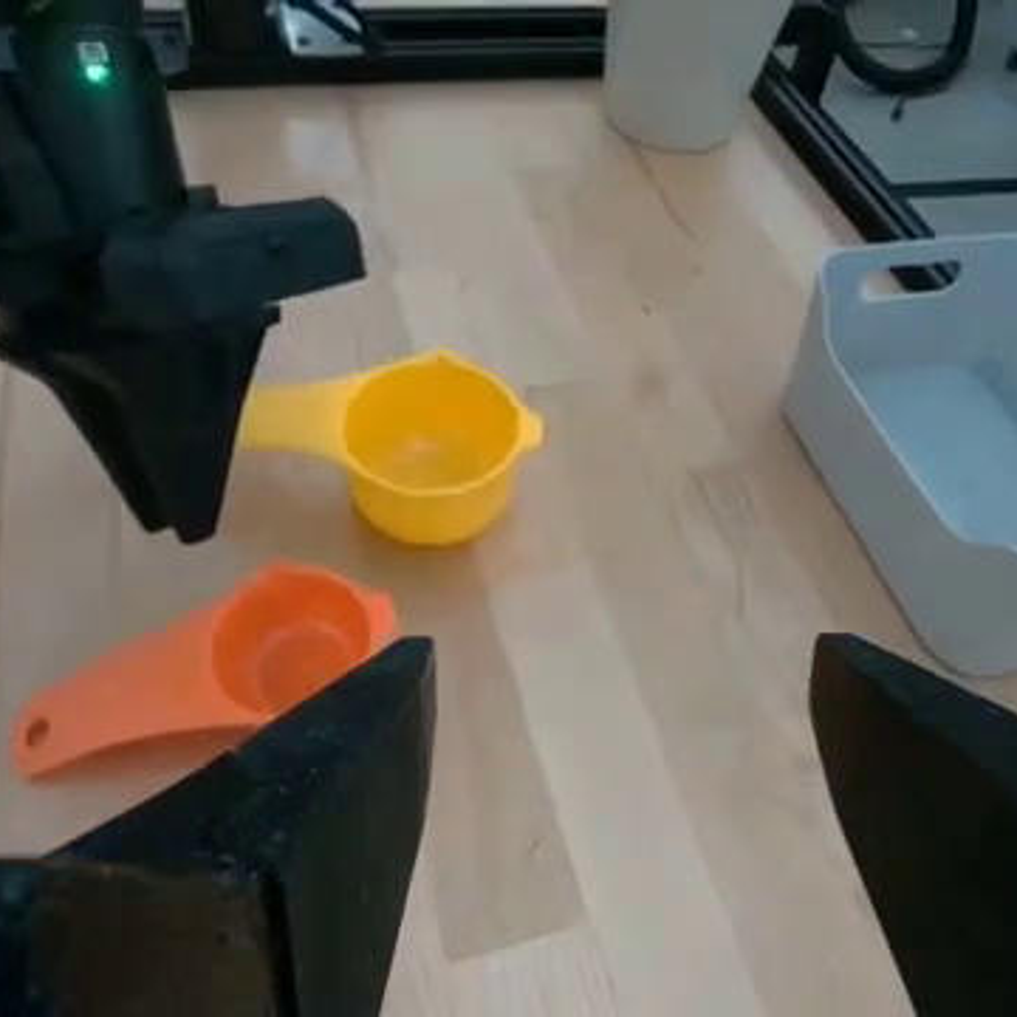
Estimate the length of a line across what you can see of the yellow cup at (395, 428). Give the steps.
Physical size: about 9.2 cm
Endpoints: (318, 382), (509, 496)
Apparent size = sqrt((509 - 318)^2 + (496 - 382)^2) = 222 px
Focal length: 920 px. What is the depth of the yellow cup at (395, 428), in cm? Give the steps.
Depth = focal length * physical size / apparent size = 920 * 9.2 / 222 = 38.1 cm
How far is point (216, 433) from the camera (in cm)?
27.1
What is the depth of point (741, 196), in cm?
59.5
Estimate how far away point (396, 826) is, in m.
0.087
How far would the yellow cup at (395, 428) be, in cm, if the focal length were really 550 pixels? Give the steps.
Depth = focal length * physical size / apparent size = 550 * 9.2 / 222 = 22.8 cm
